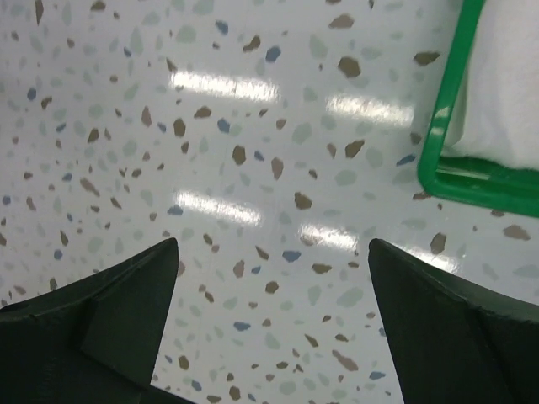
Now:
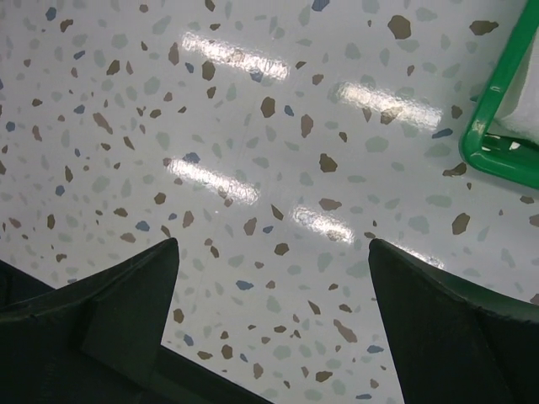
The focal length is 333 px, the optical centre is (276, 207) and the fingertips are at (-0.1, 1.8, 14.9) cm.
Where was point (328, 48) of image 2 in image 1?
[286, 94]
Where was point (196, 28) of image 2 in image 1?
[163, 91]
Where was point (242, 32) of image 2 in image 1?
[205, 89]
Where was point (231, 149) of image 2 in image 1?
[210, 198]
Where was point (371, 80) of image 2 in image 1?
[331, 118]
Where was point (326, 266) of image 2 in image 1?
[317, 298]
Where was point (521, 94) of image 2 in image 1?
[465, 121]
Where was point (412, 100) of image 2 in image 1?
[372, 132]
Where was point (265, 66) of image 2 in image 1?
[231, 117]
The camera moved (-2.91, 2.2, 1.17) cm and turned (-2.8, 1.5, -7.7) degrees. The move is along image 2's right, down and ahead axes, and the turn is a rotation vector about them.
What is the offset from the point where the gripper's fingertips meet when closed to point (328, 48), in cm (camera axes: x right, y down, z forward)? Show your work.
In image 1: (286, 94)
Lens distortion: small
Corrected for the turn = (286, 94) rotated by (2.8, -1.5, 7.7) degrees = (294, 78)
Disparity in x = 294 − 328 = -34 px
Pixels from centre = 294 − 276 = 18 px
Depth = (focal length × move right − pixels from centre × move ahead) / disparity = (333 × (-2.91) − 18 × 1.17) / (-34) = (-969.03 − 21.06) / (-34) = -990.09 / (-34) = 29.1 cm
Right of the camera = (x − centre x) × depth / focal length = (328 − 276) × 29.1 / 333 = 4.5 cm
Down from the camera = (y − centre y) × depth / focal length = (48 − 207) × 29.1 / 333 = -13.9 cm
From the fingertips = (right, down, depth) − fingertips = (4.5, -13.9, 29.1) − (-0.1, 1.8, 14.9) = (4.6, -15.7, 14.2) cm
Between the fingers? no
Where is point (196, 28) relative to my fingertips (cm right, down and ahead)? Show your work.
In image 1: (163, 91)
Lens distortion: small
Corrected for the turn = (163, 91) rotated by (2.8, -1.5, 7.7) degrees = (169, 56)
Disparity in y = 56 − 28 = 28 px
Pixels from centre = 56 − 207 = -151 px
Depth = (focal length × move down − pixels from centre × move ahead) / disparity = (333 × 2.2 − (-151) × 1.17) / 28 = (732.6 − (-176.67)) / 28 = 909.27 / 28 = 32.5 cm
Right of the camera ≈ -7.9 cm
Down from the camera ≈ -17.7 cm
From the fingertips = (right, down, depth) − fingertips = (-7.9, -17.7, 32.5) − (-0.1, 1.8, 14.9) = (-7.8, -19.5, 17.6) cm
Between the fingers? no
